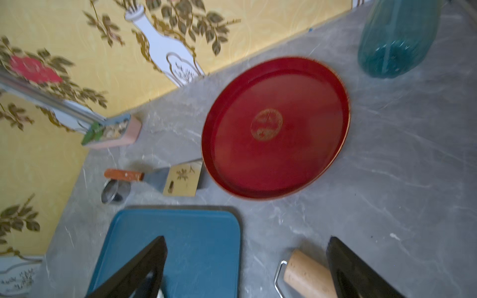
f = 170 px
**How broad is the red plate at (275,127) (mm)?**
296

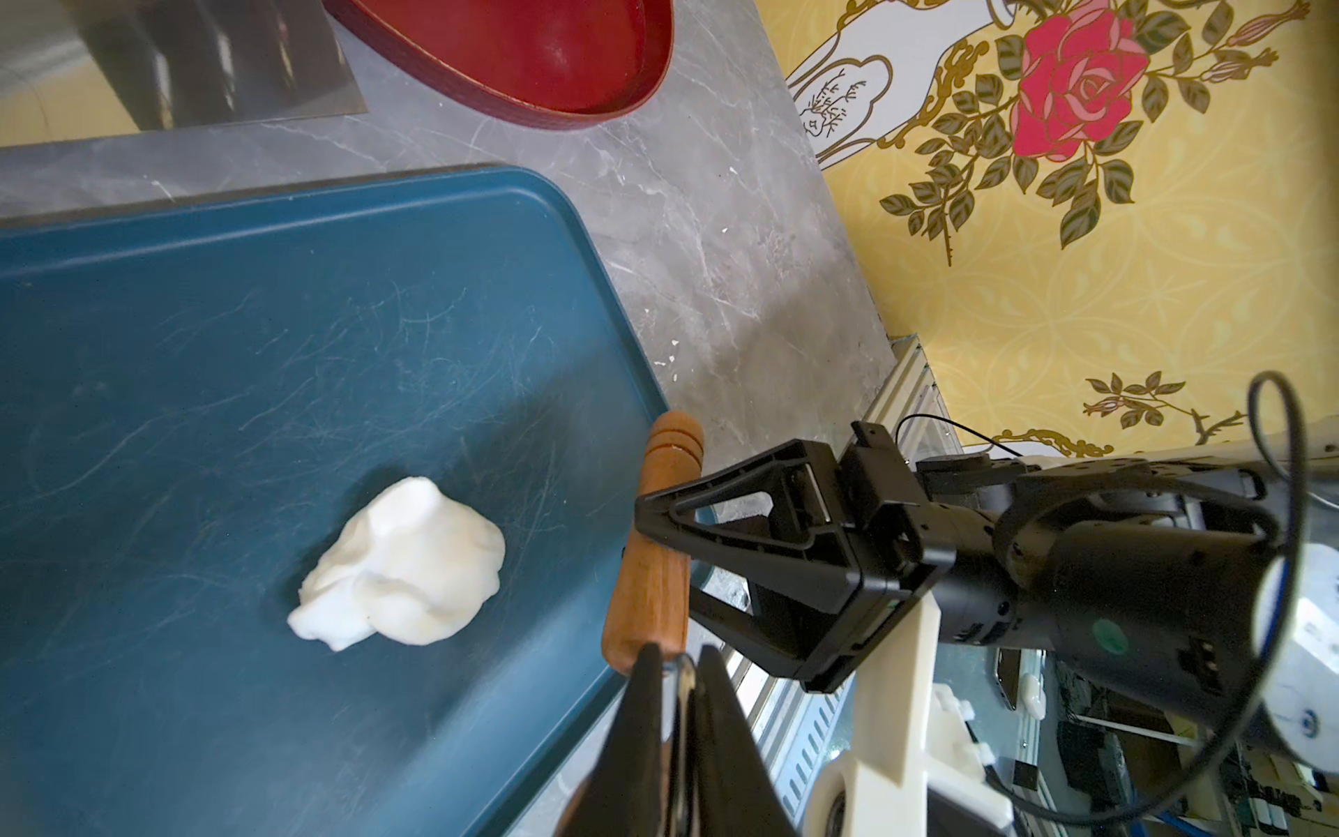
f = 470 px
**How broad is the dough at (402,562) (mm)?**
60

